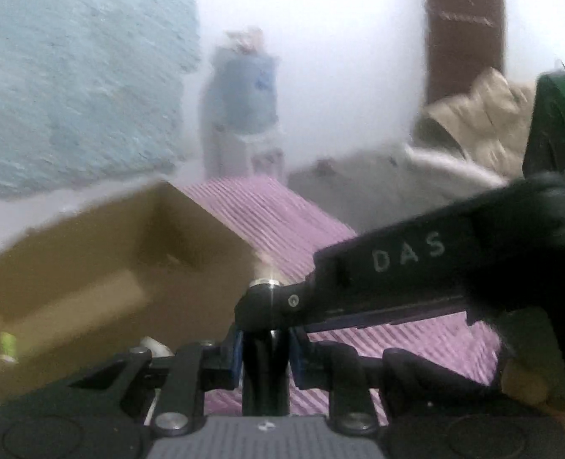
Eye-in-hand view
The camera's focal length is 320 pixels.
Q1. Give me the depth of the point at x=10, y=218. Roughly is fine.
A1. about 103 cm

Q2. How far off is the point at x=370, y=40 from whoever took this picture? Roughly is fine.
A2. about 196 cm

Q3. Which is more close to camera, the point at x=38, y=218 or the point at x=213, y=153?
A3. the point at x=38, y=218

Q4. If you measured straight from the point at x=213, y=153 to the point at x=160, y=122 with a ruler, what would you get? Roughly is fine.
A4. about 35 cm

Q5. The point at x=160, y=122 closer than 80 cm to the lens?
A5. no

Q6. What's the distance between the point at x=81, y=265 and the point at x=370, y=40? Roughly is fine.
A6. about 234 cm

